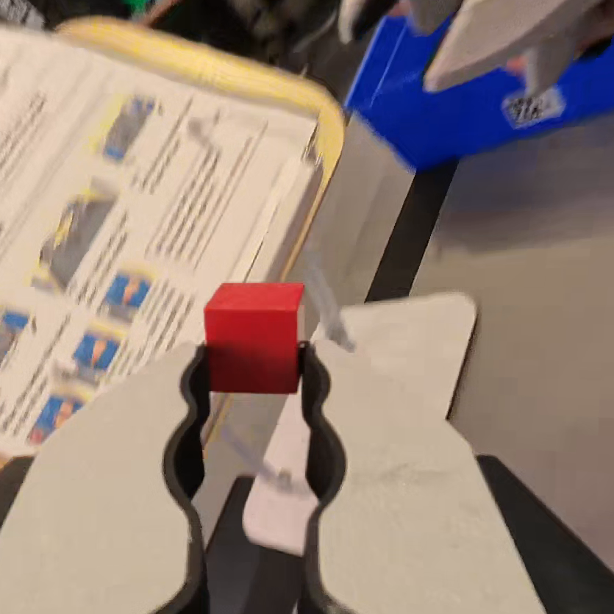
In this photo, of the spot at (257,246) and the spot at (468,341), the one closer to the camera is the spot at (257,246).
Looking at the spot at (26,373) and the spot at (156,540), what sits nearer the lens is the spot at (156,540).
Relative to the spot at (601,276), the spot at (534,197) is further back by 8.6cm.
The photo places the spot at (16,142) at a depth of 40.4cm.
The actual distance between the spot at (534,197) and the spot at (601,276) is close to 10.9cm.
